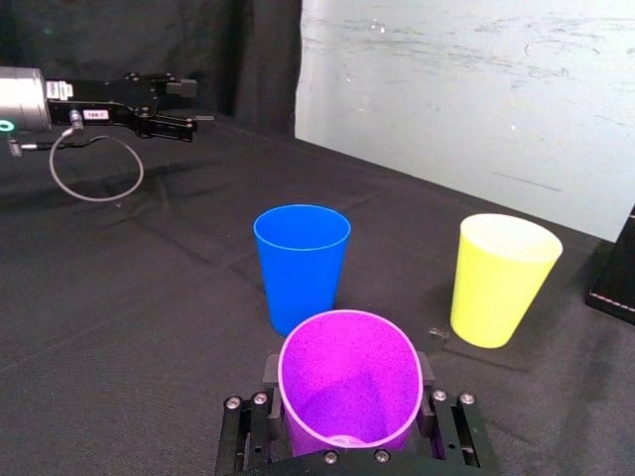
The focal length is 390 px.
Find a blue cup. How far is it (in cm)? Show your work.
Position in the image: (300, 262)
Edges: (261, 274), (343, 259)
Apparent span = sqrt((343 - 261)^2 + (274 - 259)^2) = 83 px
Actual span: about 5.5 cm
Distance from the camera = focal length * actual span / apparent span = 390 * 5.5 / 83 = 25.8 cm
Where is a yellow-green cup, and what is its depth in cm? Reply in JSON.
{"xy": [501, 279], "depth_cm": 24.3}
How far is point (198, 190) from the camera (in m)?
0.498
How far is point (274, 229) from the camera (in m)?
0.285
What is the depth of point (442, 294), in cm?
33.4
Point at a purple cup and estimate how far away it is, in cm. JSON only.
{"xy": [347, 381], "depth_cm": 18.5}
